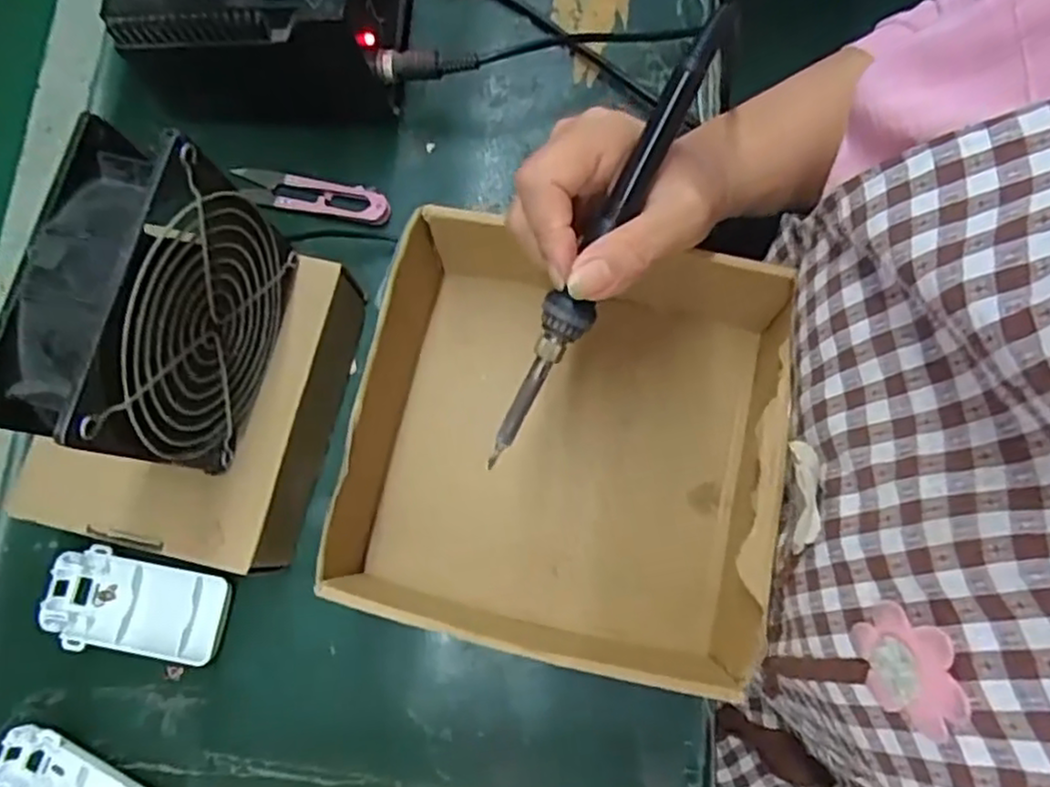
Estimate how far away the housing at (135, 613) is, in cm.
38.5
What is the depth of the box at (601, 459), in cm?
37.2
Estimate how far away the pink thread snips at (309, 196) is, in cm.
43.9
